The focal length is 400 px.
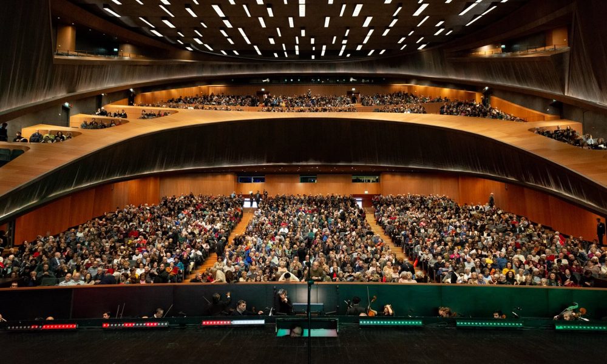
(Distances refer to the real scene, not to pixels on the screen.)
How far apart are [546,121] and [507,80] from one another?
2725mm

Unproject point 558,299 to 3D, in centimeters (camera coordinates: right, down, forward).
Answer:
(453, 210, 706)

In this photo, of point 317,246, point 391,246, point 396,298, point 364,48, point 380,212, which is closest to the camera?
point 396,298

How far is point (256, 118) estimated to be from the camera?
20.7 m

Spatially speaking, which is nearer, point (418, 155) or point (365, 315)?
point (365, 315)

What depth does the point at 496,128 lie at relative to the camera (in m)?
17.7

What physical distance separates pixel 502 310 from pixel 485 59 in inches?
657

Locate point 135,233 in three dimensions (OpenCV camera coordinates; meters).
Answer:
(-5.93, 1.81, 14.02)

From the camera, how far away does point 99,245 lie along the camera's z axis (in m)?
12.6

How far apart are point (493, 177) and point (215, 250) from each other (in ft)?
42.8

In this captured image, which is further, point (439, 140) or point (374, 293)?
point (439, 140)

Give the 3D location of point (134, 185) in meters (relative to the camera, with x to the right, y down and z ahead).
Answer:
(-9.65, 0.23, 22.67)

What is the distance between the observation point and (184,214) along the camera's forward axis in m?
16.8

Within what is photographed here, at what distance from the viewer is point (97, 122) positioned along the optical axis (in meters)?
19.4

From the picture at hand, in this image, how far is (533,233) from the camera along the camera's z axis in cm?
1276

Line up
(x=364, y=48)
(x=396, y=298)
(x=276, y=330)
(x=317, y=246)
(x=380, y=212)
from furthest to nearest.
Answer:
(x=364, y=48) > (x=380, y=212) > (x=317, y=246) > (x=396, y=298) > (x=276, y=330)

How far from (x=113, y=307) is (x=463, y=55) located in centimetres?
2244

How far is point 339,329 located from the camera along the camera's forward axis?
677 centimetres

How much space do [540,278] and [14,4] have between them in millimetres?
15688

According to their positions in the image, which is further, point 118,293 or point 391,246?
point 391,246

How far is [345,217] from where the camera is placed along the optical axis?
1620cm

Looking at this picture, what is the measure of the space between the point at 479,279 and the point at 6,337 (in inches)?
343

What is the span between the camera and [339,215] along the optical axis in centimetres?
1582
